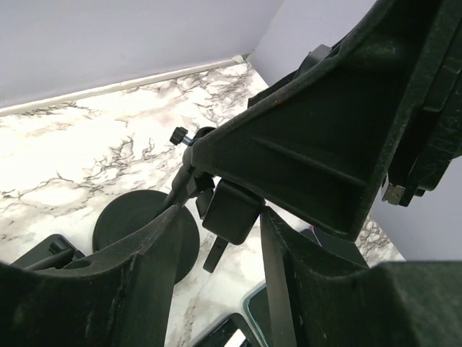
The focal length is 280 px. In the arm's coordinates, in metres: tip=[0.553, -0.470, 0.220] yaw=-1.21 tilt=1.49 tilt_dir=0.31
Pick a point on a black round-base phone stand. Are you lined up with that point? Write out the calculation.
Black round-base phone stand: pixel (131, 211)
Going straight down, the gripper lands at: (220, 212)
Error right in the image ≈ -0.027 m
Error up in the image ≈ 0.072 m
Image right, in the arm's axes = (cos(yaw), sin(yaw)) = (cos(-1.21), sin(-1.21)) = (0.353, -0.936)
Image up, in the arm's axes = (-sin(yaw), cos(yaw)) = (0.936, 0.353)
Move = error right × image right + error up × image up = -0.027 × (0.353, -0.936) + 0.072 × (0.936, 0.353) = (0.058, 0.051) m
Goal = tip + move = (0.553, -0.470) + (0.058, 0.051) = (0.611, -0.419) m
Distance to move = √(0.058² + 0.051²) = 0.077 m
Lined up (within 0.02 m)? 0.077 ≥ 0.02, so no
